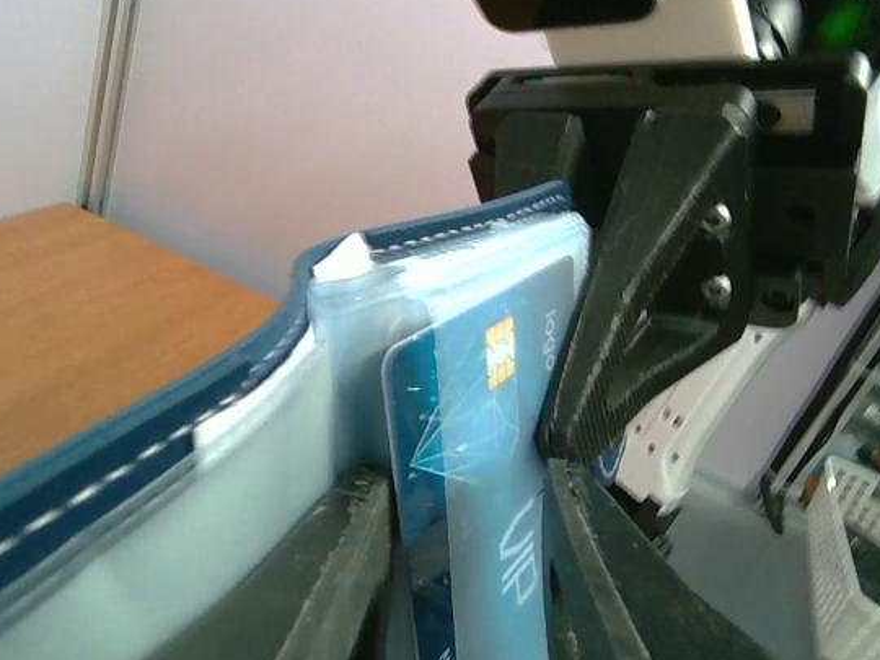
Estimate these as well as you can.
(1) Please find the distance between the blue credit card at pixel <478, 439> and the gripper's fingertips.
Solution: about 0.9 cm
